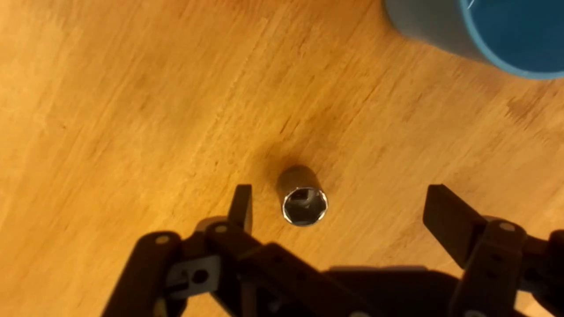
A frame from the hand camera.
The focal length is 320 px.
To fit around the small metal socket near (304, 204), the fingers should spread 0.024 m.
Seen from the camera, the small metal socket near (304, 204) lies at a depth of 0.185 m.
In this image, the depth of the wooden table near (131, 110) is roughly 0.177 m.
